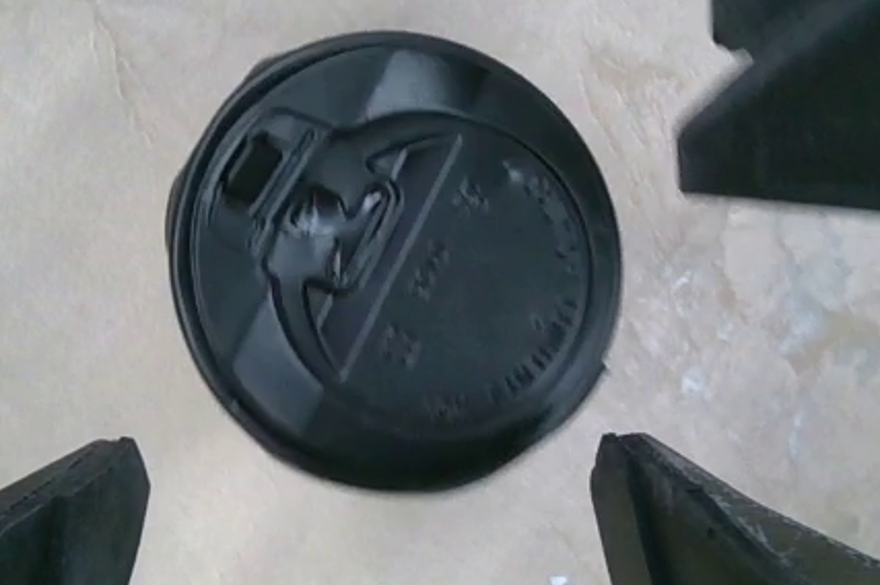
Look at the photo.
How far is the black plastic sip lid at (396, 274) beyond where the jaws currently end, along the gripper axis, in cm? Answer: 3.4
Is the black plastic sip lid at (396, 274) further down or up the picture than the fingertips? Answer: up
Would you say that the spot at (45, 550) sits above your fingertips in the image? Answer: no
